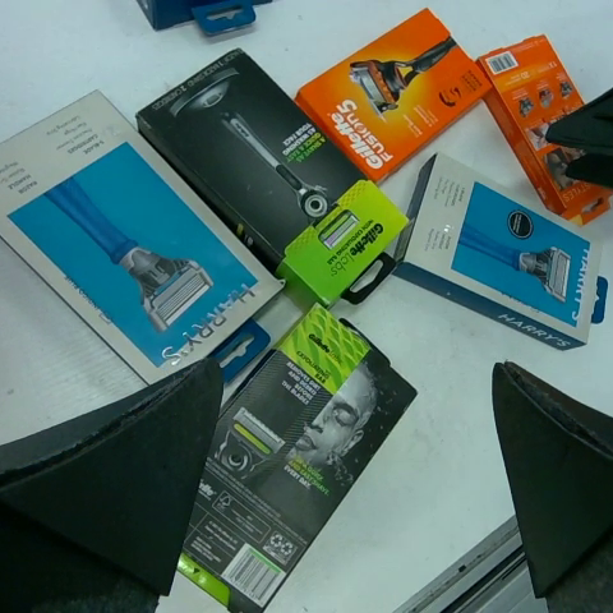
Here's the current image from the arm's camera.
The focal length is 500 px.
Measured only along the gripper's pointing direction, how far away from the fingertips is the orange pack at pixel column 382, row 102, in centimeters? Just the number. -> 33.9
